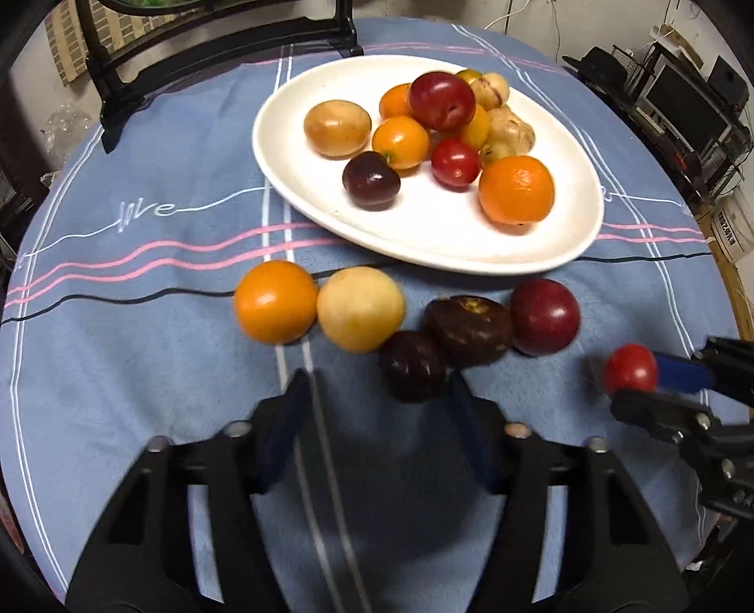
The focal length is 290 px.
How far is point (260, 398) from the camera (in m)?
0.122
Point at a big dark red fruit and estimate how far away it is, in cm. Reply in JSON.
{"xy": [545, 316], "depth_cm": 11.4}
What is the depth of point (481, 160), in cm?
16.8
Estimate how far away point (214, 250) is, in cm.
14.9
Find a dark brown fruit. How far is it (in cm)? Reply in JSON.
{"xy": [472, 330], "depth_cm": 11.0}
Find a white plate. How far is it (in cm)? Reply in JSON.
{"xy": [436, 226], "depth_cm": 15.7}
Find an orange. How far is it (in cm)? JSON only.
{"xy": [517, 188], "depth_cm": 13.0}
